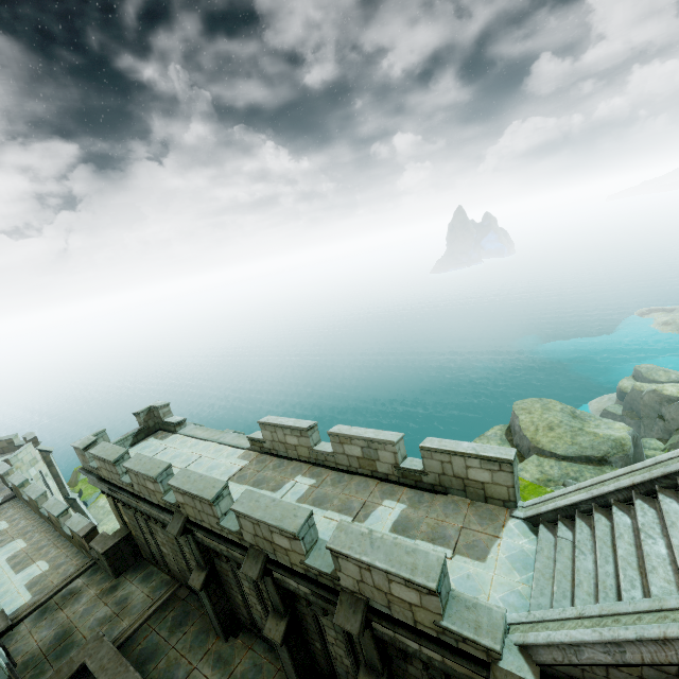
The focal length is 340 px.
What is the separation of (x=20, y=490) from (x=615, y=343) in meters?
85.2

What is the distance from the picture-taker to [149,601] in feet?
43.8

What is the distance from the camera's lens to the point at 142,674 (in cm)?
1091

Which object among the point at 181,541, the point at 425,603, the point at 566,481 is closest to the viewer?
the point at 425,603

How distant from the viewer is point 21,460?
27500 mm

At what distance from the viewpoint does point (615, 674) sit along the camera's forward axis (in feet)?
14.8

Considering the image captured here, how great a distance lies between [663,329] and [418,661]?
8074 centimetres

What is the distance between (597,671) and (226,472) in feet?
35.5

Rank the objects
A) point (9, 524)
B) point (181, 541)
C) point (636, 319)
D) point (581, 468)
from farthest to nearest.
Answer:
point (636, 319), point (9, 524), point (581, 468), point (181, 541)

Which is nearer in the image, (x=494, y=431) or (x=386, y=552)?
(x=386, y=552)

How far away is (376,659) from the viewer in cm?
713

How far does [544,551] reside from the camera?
6793 mm

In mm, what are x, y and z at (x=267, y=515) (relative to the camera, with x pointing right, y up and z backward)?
(-1665, -4083, -7895)

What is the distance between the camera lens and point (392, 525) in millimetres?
8453

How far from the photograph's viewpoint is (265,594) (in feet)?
31.9

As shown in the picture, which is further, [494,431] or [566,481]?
[494,431]

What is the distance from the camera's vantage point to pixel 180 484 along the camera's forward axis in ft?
32.6

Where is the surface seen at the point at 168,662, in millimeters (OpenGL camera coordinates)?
(-5591, -10542, -11078)

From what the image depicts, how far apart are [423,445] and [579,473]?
951cm

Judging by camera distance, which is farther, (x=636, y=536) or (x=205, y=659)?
(x=205, y=659)

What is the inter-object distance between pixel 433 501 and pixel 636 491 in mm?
4239

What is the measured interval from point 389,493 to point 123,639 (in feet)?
37.1

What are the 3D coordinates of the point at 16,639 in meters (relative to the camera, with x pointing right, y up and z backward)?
(-12.41, -11.52, -13.05)
